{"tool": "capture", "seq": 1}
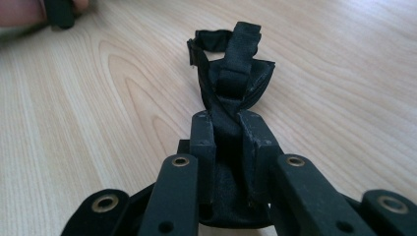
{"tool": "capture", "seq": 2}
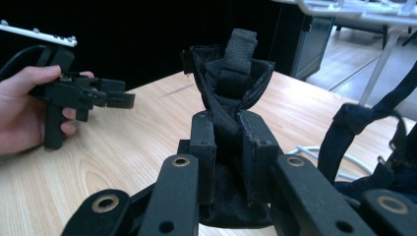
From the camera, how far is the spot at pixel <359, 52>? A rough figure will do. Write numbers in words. two hundred thirty-nine centimetres
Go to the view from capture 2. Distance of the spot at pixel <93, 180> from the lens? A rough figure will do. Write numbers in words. twenty-eight centimetres
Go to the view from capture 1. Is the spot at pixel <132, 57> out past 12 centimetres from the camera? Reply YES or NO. YES
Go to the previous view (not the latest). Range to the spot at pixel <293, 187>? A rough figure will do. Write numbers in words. six centimetres
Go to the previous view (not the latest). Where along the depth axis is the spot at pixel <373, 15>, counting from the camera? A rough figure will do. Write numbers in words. eighteen centimetres
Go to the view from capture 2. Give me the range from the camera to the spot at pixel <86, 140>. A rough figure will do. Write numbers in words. thirty-five centimetres
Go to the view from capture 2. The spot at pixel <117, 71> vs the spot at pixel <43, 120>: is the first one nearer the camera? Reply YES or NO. NO
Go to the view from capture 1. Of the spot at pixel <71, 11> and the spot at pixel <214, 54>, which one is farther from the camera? the spot at pixel <71, 11>
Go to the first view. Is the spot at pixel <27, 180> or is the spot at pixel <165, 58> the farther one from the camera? the spot at pixel <165, 58>
